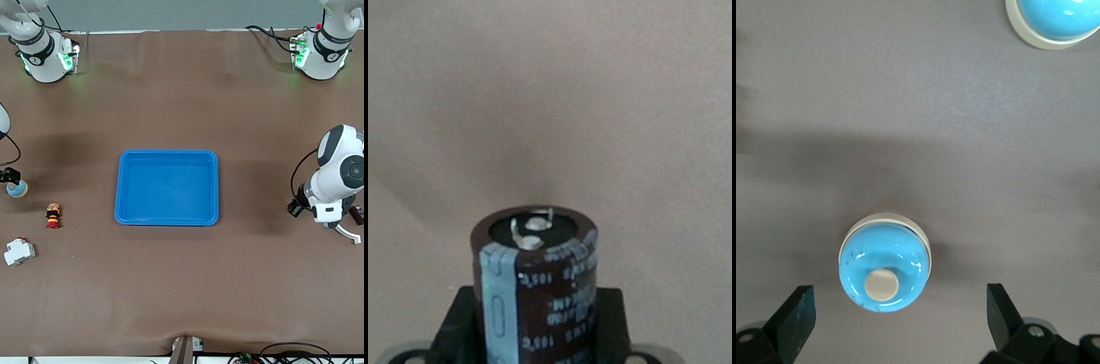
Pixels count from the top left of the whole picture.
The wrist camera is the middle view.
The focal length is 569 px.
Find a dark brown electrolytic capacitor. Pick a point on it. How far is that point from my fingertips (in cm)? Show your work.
Where the fingertips would meet: at (538, 340), depth ≈ 16.4 cm
Dark brown electrolytic capacitor: at (538, 307), depth ≈ 12.3 cm
Forward = object depth − fingertip depth = 12.3 − 16.4 = -4.1 cm
Right of the fingertips ≈ 0.2 cm
Down from the fingertips ≈ -2.3 cm
Distance = √(forward² + right² + down²) = √((-4.1)² + 0.2² + (-2.3)²) = 4.7 cm
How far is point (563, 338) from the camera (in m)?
0.127
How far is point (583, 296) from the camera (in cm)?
12.9
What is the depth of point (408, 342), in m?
0.208
